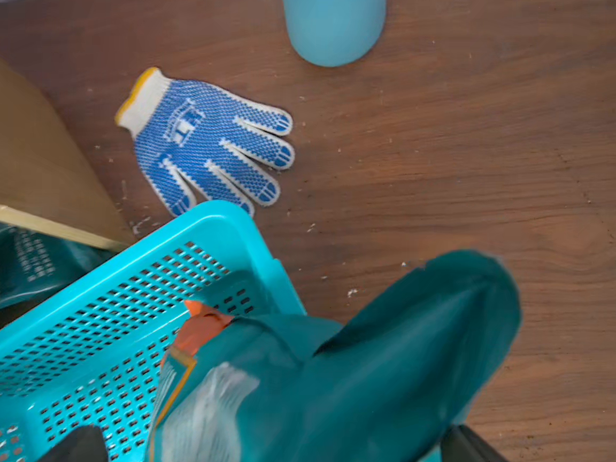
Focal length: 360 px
Which direction of camera yaw, left or right, would take the blue glove at pixel (207, 144) farther from the middle of the image?
right
Pushing the blue glove at pixel (207, 144) leftward: does that bring it nearer the image centre?
no
